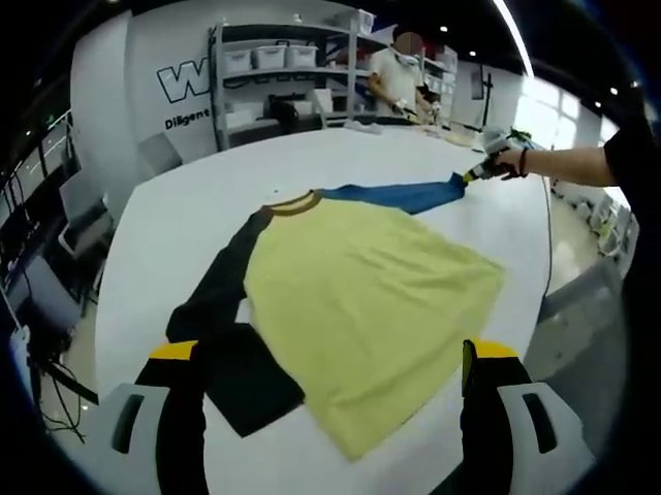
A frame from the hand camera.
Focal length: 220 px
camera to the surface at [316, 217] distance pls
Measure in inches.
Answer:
17 in.
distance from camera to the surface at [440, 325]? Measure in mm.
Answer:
244 mm.
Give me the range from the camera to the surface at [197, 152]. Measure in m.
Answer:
1.98 m.
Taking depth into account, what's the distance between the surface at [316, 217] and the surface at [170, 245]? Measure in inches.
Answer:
12 in.
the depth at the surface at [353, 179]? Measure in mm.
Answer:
567 mm.
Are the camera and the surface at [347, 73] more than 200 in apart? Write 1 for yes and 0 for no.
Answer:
0
